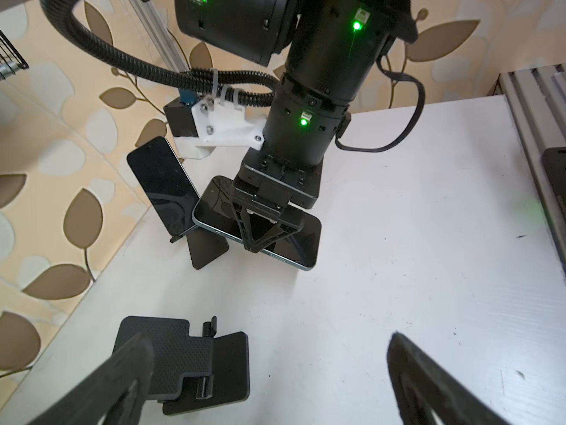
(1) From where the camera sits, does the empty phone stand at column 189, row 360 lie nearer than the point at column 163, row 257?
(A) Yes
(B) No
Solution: A
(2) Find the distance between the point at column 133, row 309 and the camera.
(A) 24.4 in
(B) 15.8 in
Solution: B
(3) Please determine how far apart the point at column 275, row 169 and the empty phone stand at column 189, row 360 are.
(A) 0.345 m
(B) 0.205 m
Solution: B
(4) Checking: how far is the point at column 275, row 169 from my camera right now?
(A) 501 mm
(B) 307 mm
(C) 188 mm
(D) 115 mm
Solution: C
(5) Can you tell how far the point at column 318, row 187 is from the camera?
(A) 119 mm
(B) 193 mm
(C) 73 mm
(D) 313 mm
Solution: B
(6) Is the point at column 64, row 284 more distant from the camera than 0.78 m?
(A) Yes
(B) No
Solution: B
